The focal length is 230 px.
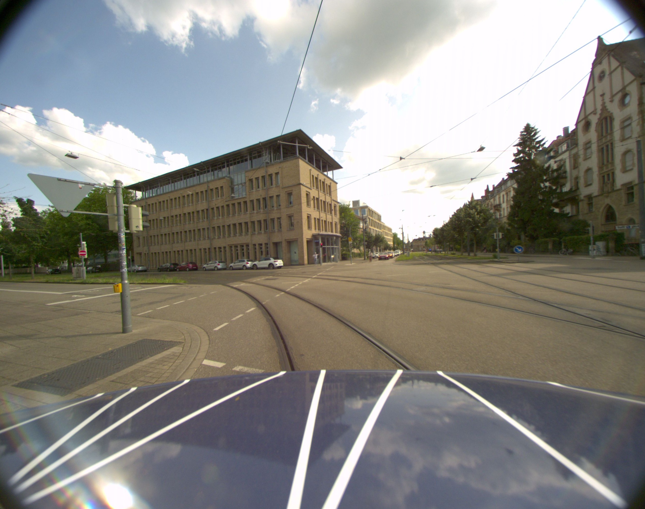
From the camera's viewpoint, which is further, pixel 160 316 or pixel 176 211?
pixel 176 211

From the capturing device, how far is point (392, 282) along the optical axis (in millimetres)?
11781

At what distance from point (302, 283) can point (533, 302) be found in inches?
386

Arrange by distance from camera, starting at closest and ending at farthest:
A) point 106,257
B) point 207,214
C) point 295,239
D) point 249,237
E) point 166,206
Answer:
1. point 295,239
2. point 249,237
3. point 207,214
4. point 166,206
5. point 106,257

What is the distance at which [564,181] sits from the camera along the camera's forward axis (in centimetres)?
3564

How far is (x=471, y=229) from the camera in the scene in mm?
32091

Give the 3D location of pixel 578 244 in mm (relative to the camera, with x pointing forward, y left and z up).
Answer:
(25645, -28792, 1422)

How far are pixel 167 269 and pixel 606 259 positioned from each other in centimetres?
5351

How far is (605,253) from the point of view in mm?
22160

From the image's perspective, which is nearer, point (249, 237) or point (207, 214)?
point (249, 237)

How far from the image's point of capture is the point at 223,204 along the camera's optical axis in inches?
1476

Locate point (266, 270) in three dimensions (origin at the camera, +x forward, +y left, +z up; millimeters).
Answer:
(26382, 6641, -1609)

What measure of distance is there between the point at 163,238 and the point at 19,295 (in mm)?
33648

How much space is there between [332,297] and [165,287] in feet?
41.5

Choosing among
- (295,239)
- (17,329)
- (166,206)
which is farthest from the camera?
(166,206)

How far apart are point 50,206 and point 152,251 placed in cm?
5192

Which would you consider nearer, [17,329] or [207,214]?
[17,329]

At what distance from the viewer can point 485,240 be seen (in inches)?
2448

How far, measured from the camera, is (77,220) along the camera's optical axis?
14.8ft

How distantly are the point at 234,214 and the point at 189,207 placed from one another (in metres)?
11.0

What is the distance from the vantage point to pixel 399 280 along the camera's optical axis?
12013mm

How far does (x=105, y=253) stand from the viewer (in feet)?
167

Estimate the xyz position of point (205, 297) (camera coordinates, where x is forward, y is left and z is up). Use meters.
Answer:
(10.23, 5.35, -1.81)
